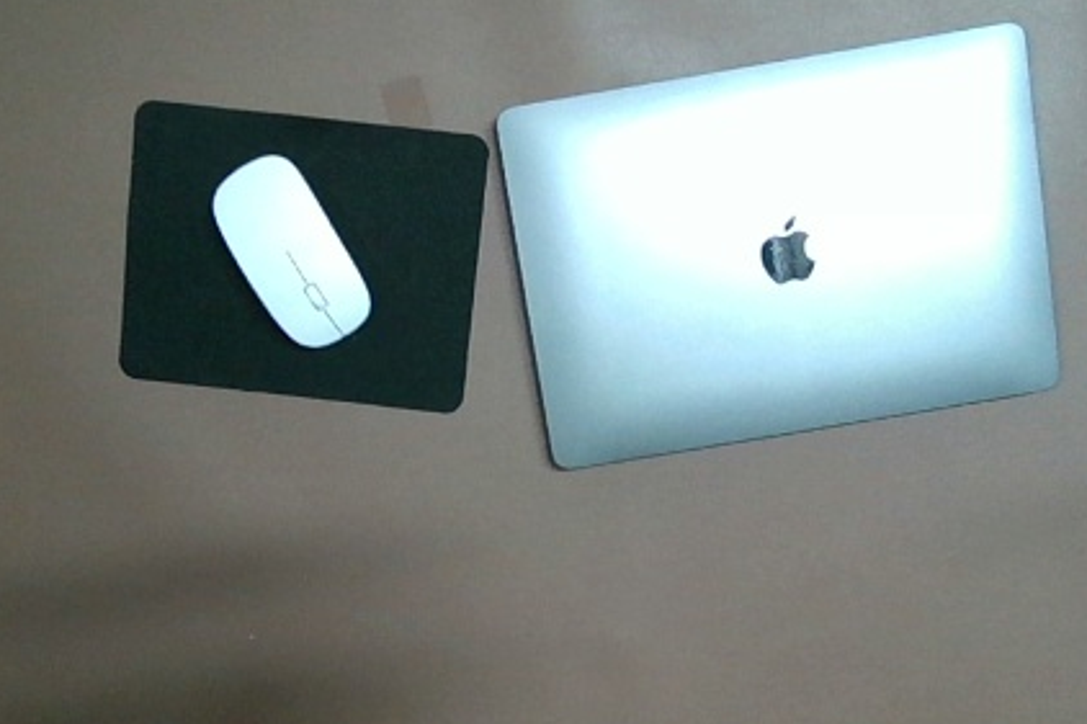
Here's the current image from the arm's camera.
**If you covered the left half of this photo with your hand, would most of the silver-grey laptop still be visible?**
Yes.

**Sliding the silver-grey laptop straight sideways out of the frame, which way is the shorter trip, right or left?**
Right.

